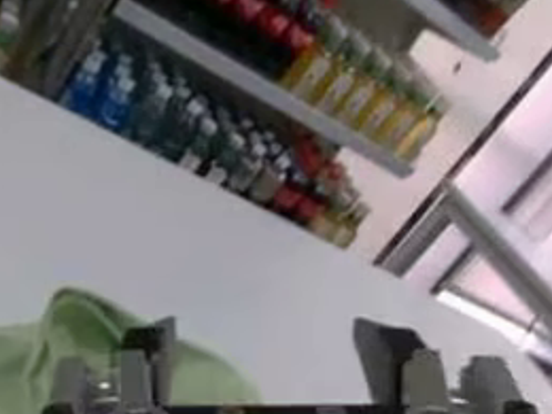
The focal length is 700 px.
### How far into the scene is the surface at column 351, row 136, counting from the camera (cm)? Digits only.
170.0

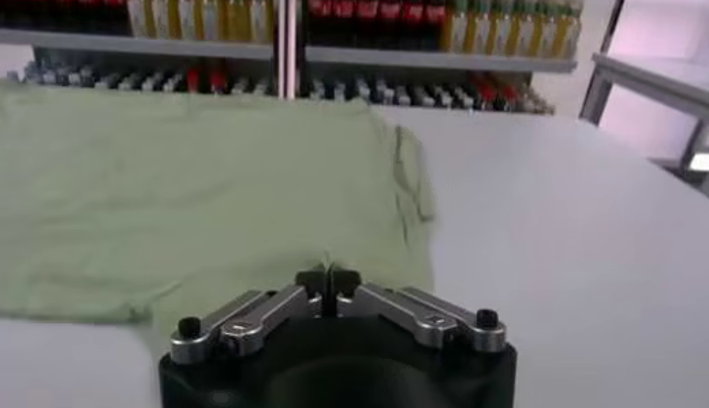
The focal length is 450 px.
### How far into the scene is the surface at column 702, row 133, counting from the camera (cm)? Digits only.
229.6

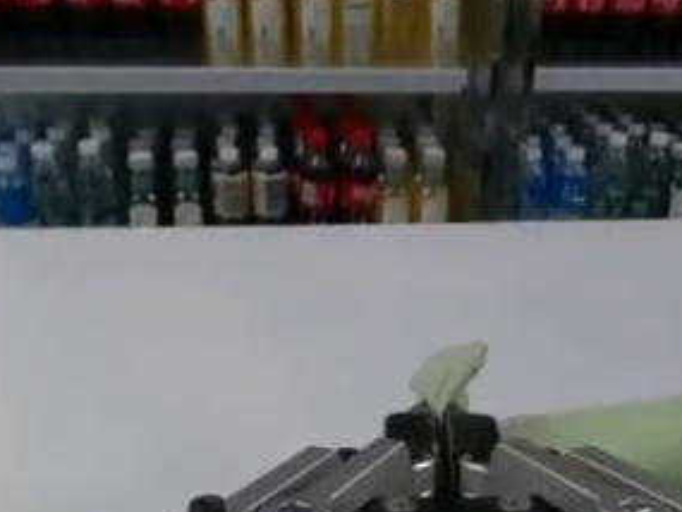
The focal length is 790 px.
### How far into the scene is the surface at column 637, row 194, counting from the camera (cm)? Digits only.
147.7

